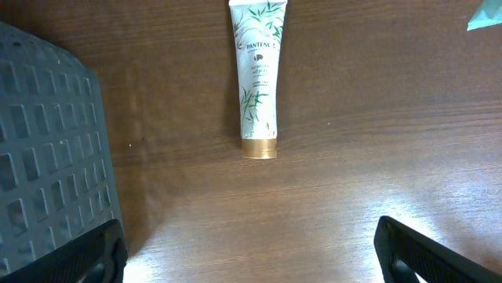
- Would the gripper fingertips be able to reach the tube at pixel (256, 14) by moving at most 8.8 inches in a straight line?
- No.
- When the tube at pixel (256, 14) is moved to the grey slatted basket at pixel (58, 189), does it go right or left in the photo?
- Left.
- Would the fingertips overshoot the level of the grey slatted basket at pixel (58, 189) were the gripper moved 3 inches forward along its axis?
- No.
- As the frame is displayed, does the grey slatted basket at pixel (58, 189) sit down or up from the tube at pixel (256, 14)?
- Down.
